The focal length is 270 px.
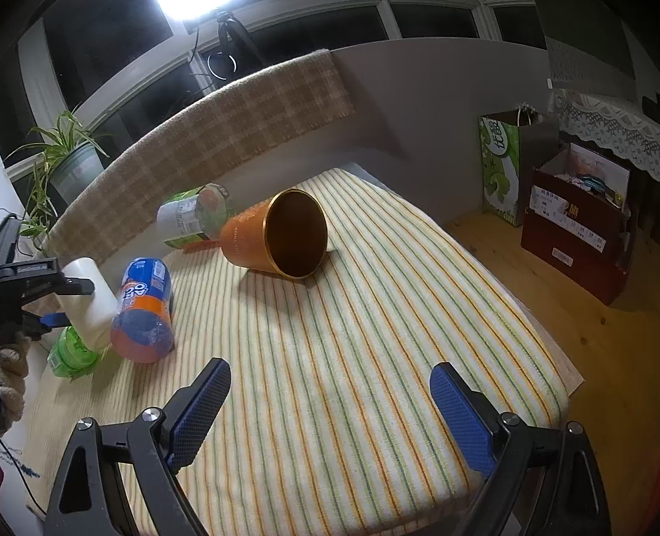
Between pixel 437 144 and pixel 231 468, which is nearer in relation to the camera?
pixel 231 468

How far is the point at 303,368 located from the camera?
0.161 metres

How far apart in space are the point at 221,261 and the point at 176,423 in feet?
0.862

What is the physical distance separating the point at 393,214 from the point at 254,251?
137 millimetres

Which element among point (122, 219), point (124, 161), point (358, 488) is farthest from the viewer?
point (122, 219)

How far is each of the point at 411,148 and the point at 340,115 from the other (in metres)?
0.167

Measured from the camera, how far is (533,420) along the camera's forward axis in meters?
0.087

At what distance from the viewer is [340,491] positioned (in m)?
0.097

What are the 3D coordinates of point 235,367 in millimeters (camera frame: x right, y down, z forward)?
(-71, 73, 178)

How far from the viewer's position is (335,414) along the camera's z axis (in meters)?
0.132

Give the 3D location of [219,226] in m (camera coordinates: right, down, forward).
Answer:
(-0.147, -0.057, 0.331)

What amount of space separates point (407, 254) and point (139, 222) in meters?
0.425

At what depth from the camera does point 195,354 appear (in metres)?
0.201

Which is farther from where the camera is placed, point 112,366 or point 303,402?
point 112,366

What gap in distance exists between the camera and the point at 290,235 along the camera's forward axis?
24.7 cm

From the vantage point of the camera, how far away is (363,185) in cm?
31.9

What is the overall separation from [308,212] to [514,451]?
22.5cm

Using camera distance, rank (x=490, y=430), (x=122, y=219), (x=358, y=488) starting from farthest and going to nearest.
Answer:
1. (x=122, y=219)
2. (x=358, y=488)
3. (x=490, y=430)

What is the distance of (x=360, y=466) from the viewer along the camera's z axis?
0.105 meters

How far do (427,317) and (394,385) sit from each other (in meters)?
0.049

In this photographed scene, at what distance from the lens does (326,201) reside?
32.0 centimetres

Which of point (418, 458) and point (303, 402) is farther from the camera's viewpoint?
point (303, 402)

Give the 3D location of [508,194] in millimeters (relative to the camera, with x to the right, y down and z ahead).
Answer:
(406, -174, 488)
